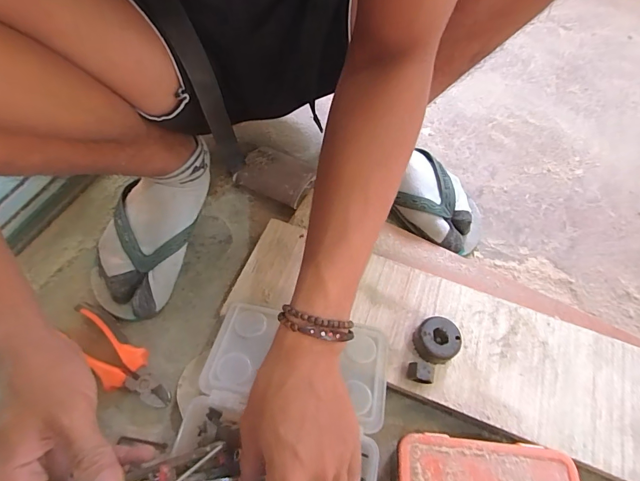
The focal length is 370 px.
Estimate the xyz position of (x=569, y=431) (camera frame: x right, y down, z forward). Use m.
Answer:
(0.224, 0.172, 0.343)

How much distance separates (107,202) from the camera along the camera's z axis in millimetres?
497

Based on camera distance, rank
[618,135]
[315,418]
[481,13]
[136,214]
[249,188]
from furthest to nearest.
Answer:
[618,135]
[249,188]
[136,214]
[481,13]
[315,418]

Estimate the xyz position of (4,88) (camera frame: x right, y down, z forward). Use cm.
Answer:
(-15.5, -7.5, 18.0)

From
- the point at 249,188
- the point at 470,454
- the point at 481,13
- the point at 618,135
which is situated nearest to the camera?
the point at 470,454

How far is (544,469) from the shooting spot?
0.991 feet

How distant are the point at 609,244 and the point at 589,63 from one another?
0.44 m

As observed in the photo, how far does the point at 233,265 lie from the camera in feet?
1.50

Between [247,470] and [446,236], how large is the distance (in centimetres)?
32.5

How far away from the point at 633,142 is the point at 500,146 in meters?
0.21

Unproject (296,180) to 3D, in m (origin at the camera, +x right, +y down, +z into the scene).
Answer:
(-0.031, -0.077, 0.483)

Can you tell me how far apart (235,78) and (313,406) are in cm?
32.8

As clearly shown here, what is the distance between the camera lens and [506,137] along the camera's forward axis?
0.59m

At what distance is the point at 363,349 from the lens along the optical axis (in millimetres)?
366

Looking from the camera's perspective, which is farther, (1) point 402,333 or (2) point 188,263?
(2) point 188,263

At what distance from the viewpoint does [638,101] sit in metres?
0.66

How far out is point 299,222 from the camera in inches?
18.59

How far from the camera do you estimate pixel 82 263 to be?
453mm

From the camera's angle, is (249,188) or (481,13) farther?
(249,188)

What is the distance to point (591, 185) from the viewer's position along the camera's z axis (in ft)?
1.79

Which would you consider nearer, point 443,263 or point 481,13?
point 481,13

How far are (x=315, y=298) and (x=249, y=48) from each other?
0.882 feet

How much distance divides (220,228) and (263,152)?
0.12m
